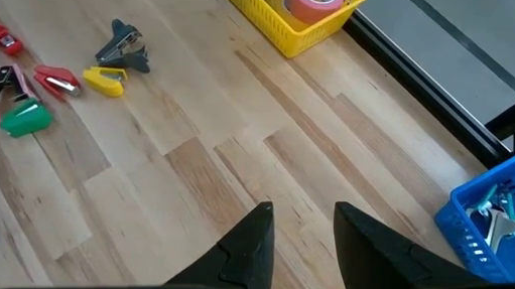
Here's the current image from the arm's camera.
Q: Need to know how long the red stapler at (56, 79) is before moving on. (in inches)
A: ~1.6 inches
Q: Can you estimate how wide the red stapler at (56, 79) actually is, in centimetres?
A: ~2.9 centimetres
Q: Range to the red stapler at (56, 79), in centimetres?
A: ~32.4 centimetres
